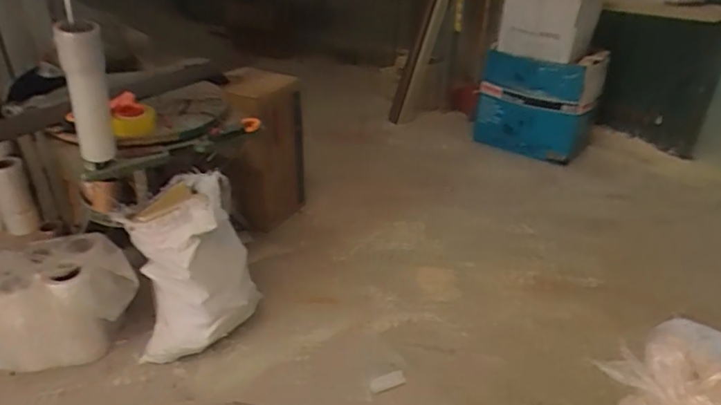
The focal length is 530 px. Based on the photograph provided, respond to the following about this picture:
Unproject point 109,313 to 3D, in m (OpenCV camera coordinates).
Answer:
(-0.779, 0.345, 1.646)

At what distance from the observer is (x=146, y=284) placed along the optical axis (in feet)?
6.57

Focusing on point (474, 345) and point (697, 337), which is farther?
point (474, 345)

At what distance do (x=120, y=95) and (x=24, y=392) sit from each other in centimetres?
98.7

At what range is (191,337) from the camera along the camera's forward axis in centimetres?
171.0

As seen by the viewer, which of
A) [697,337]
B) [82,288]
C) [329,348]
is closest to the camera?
[697,337]

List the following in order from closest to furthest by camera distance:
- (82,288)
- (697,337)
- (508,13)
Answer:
(697,337)
(82,288)
(508,13)

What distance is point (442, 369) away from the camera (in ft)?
5.64

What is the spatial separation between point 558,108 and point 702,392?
2.27 meters

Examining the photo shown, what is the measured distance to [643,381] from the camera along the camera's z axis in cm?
54.1

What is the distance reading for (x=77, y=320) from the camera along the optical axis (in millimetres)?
1584

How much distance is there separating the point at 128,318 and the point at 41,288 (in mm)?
427

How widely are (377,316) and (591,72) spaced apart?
1425mm

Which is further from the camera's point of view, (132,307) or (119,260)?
(132,307)

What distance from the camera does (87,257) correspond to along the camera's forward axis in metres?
1.71

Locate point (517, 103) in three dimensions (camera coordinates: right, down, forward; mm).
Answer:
(821, -520, 2778)

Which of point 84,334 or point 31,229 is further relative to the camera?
point 31,229

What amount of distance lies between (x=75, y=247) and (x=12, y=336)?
0.32m

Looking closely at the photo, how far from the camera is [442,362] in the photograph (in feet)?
5.72

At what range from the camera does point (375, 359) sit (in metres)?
1.74

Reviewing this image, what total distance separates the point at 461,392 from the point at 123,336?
120.3cm

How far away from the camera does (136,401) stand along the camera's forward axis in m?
1.60

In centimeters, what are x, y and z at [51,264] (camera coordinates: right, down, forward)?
(-98.1, 19.7, 168.4)
